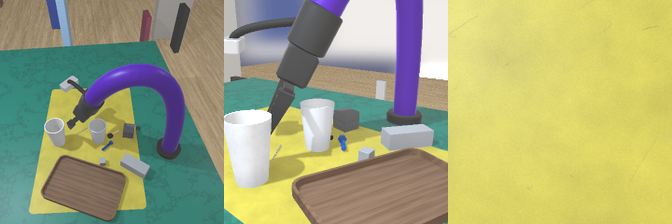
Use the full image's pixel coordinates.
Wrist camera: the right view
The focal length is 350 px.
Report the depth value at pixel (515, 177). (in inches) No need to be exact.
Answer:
I'd estimate 7 inches.
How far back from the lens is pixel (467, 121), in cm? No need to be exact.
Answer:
It's roughly 18 centimetres from the lens.
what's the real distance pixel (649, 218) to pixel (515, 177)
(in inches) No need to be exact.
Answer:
Somewhere around 3 inches.
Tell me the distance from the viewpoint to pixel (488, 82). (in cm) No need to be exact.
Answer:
The depth is 18 centimetres.
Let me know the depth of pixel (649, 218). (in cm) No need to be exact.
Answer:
Around 18 centimetres.
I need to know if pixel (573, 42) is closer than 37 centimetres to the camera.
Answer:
yes
